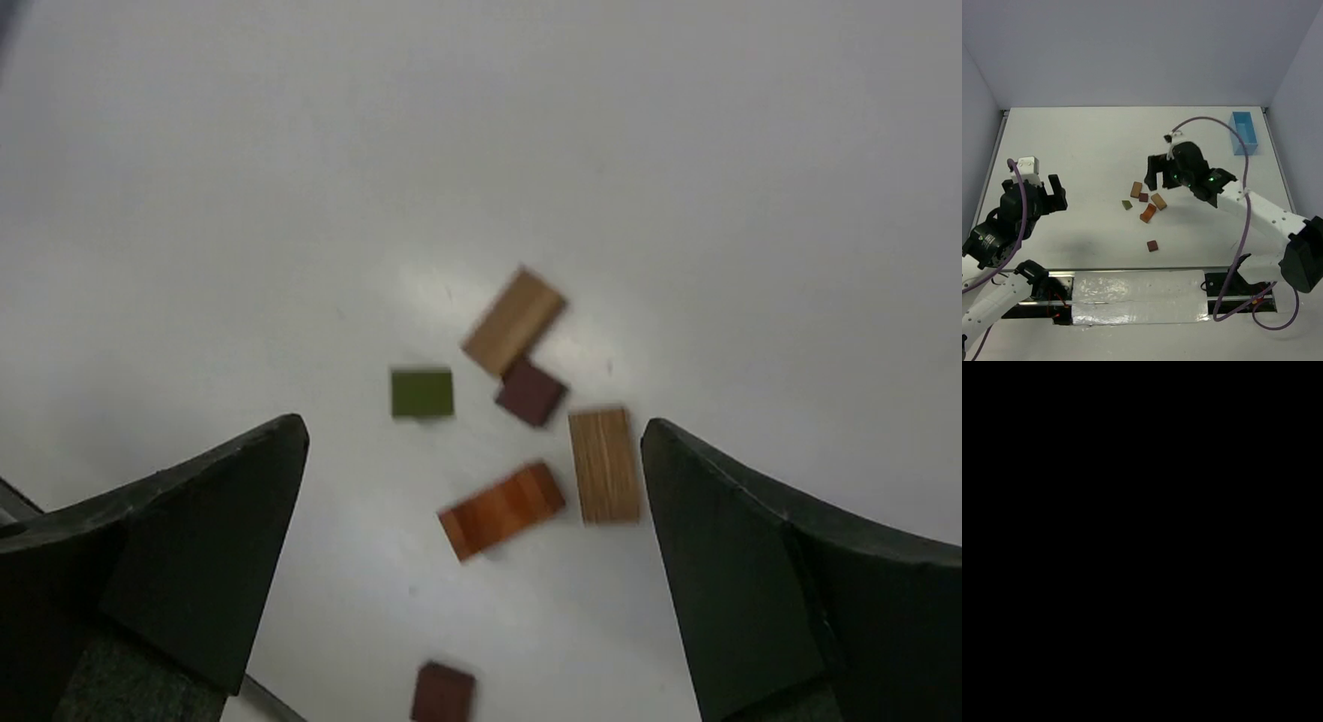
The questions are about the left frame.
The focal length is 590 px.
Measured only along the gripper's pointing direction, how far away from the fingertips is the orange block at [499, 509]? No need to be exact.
about 6 centimeters

